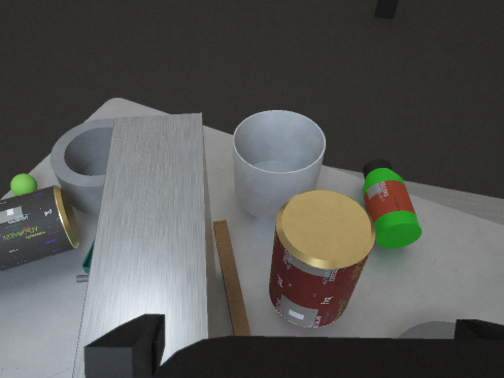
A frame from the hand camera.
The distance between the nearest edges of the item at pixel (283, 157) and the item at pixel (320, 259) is 4.9 centimeters.
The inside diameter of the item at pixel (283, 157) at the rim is 8.9 centimeters.
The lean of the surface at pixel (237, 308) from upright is 90 degrees.
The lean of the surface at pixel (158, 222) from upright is 90 degrees.
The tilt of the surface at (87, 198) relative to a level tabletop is 90 degrees.
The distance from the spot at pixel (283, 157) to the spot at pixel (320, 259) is 22.6 centimeters.
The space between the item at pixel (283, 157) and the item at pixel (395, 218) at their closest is 4.8 centimeters.
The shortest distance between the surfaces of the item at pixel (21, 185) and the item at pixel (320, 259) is 28.0 centimeters.
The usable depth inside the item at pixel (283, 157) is 7.3 centimeters.
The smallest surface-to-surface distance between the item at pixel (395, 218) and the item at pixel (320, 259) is 4.8 centimeters.
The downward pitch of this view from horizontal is 49 degrees.
